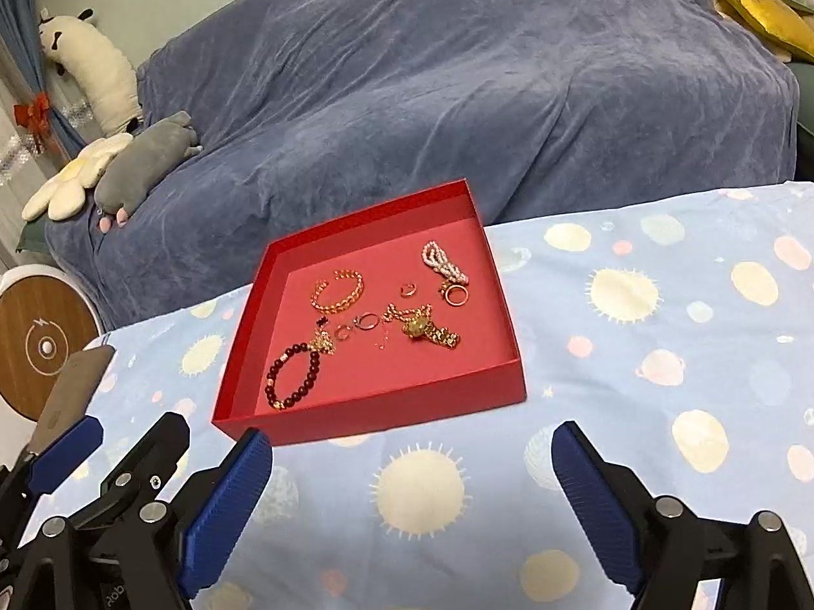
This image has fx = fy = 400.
The red box near (374, 377) is roughly 10.0 inches across.
The real-world distance between the pale blue printed cloth near (413, 581) and the red box near (374, 377) is approximately 6.6 inches.
From the look of it, the blue-grey blanket near (557, 65) is 28.9 inches from the camera.
